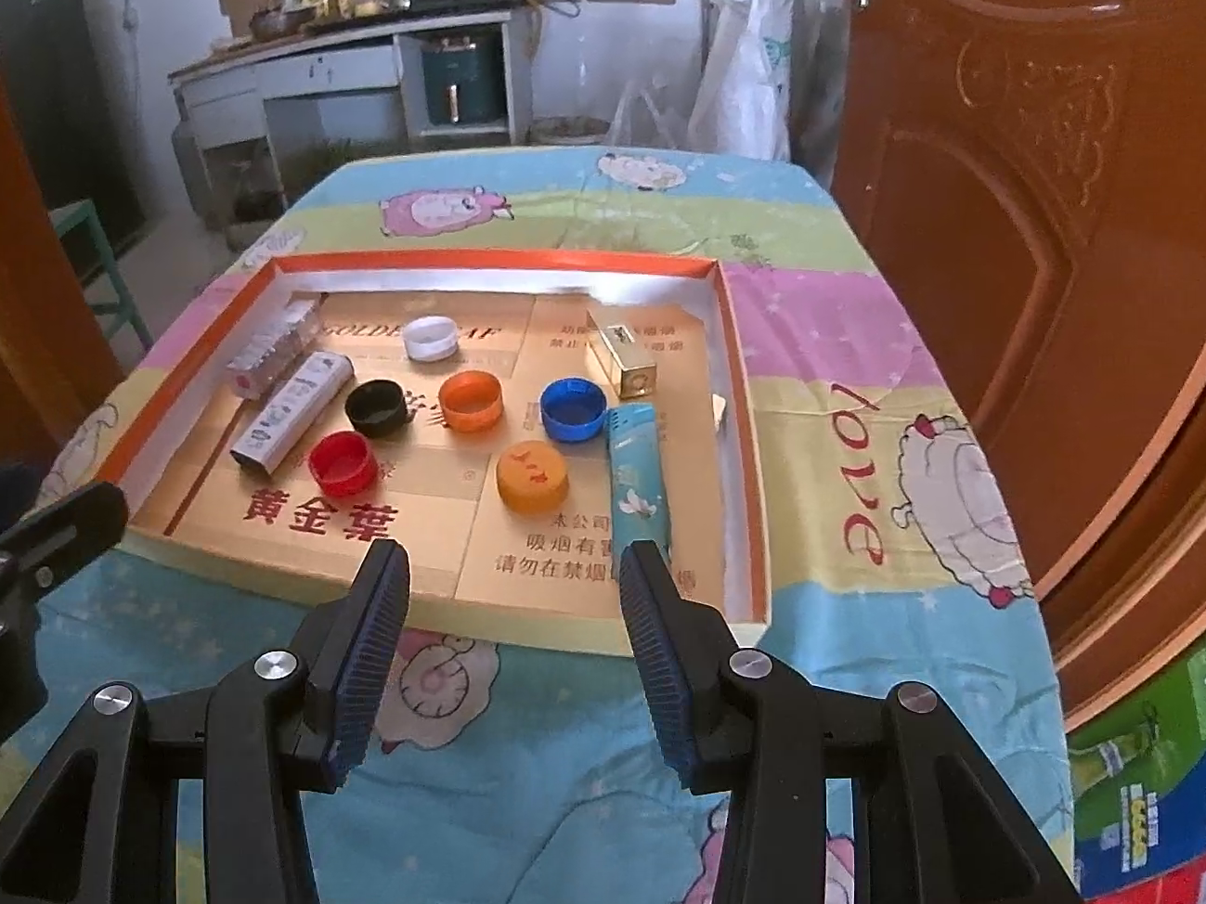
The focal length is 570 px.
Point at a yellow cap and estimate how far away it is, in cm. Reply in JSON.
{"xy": [531, 471], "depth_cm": 23.5}
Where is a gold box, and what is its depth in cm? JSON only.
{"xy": [629, 367], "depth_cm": 26.5}
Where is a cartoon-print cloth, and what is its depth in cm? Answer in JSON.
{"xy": [516, 827], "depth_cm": 14.5}
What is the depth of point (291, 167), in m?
1.79
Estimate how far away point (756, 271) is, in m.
0.37
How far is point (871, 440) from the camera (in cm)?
25.1
